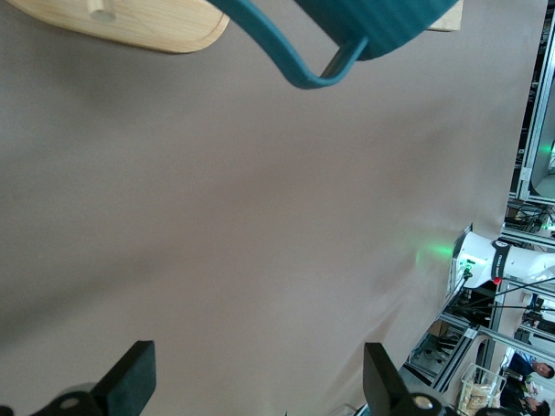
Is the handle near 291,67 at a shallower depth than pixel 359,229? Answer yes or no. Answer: Yes.
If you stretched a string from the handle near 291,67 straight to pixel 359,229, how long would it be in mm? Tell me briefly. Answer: A straight line from the handle near 291,67 to pixel 359,229 would be 556 millimetres long.
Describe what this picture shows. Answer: A robot gripper's two black fingers are open over a plain, pale tabletop with a teal object with a curved handle and pieces of light wood at the top, while white robotic equipment, metal frames and people appear at the right.
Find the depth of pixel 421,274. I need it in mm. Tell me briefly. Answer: From the viewpoint of this photo, pixel 421,274 is 995 millimetres away.
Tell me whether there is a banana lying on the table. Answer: No, there is no banana on the table.
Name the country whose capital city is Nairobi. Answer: Nairobi is the capital of Kenya.
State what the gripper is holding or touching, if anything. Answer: Nothing
